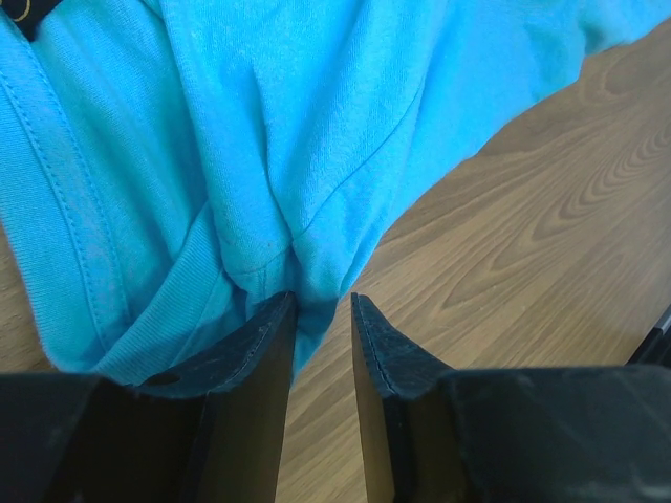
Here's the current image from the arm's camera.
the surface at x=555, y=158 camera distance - 0.262 m.
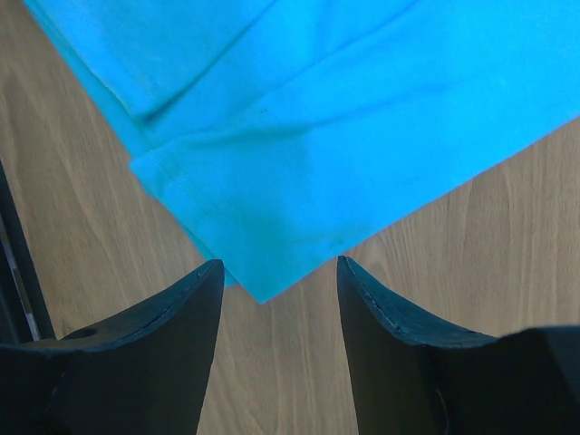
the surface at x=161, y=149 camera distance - 0.169 m.
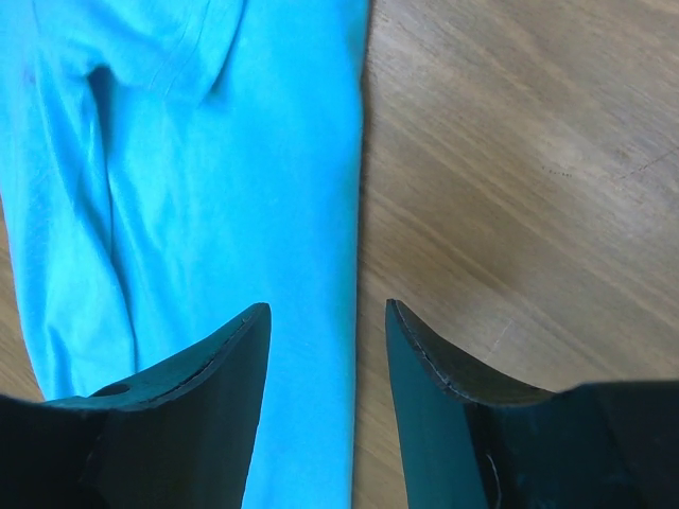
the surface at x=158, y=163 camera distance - 0.201 m.
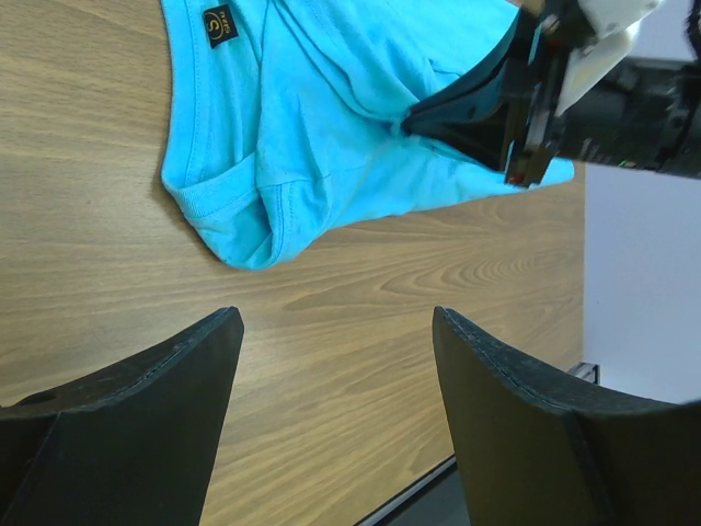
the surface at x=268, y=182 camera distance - 0.241 m.
